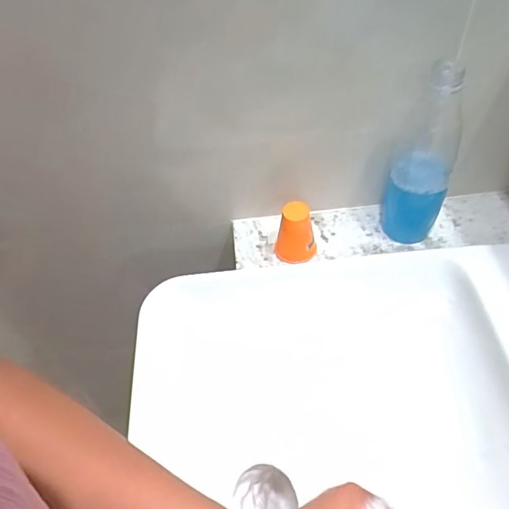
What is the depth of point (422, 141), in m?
0.48
